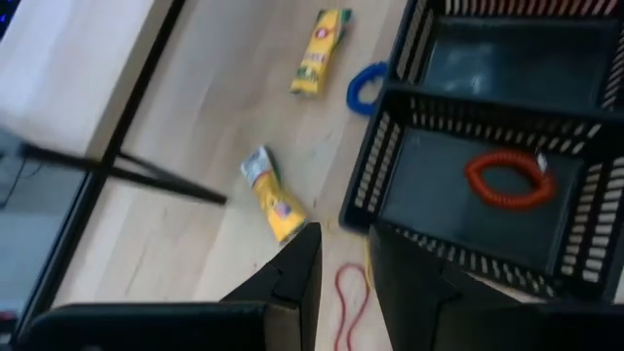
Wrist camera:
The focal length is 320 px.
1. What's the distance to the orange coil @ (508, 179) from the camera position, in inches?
Approximately 9.2 in.
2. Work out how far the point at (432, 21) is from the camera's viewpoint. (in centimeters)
Around 27.5 cm.
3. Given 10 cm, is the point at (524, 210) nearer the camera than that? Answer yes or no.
No
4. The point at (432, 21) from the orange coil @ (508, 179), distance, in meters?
It comes to 0.150 m.
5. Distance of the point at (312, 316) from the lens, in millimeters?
About 79 mm from the camera.
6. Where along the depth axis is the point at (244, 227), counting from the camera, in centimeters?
32.1 cm, roughly.
